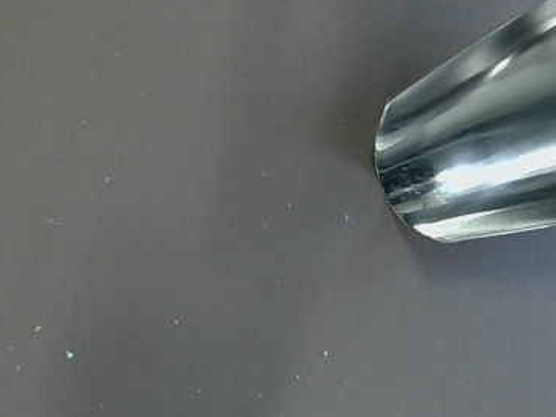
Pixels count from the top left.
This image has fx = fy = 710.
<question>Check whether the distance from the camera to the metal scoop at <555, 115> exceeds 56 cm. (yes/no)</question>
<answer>No</answer>
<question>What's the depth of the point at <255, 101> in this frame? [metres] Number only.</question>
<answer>0.336</answer>
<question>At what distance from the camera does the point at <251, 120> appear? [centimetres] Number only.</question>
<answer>33.5</answer>
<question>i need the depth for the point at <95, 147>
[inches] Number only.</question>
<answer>13.3</answer>
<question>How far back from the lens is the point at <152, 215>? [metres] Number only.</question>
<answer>0.333</answer>
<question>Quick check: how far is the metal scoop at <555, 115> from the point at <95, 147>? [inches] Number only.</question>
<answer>8.2</answer>
